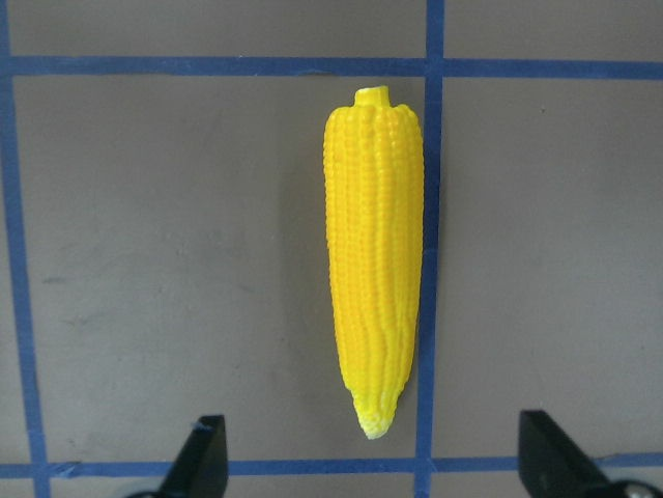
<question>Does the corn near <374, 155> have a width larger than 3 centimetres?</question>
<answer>yep</answer>
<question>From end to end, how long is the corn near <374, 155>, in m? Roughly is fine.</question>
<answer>I make the corn near <374, 155> about 0.18 metres.</answer>
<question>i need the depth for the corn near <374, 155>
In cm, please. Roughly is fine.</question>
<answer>Estimated at 23 centimetres.</answer>
